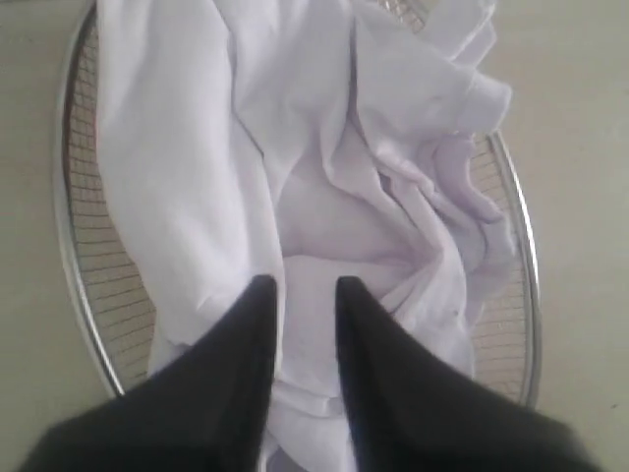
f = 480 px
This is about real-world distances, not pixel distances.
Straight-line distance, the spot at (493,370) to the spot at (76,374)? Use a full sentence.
The distance separating the spot at (493,370) and the spot at (76,374) is roughly 24.7 centimeters.
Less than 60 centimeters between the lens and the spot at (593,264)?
yes
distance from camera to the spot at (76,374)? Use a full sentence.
The distance between the lens and the spot at (76,374) is 26.8 centimeters.
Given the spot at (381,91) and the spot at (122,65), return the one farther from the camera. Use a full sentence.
Of the pair the spot at (381,91) and the spot at (122,65), the one farther out is the spot at (381,91).
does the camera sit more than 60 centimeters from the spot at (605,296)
no
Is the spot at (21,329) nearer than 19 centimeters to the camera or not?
no
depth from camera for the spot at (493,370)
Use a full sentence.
Relative to the camera, the spot at (493,370) sits at a depth of 30.7 centimeters.
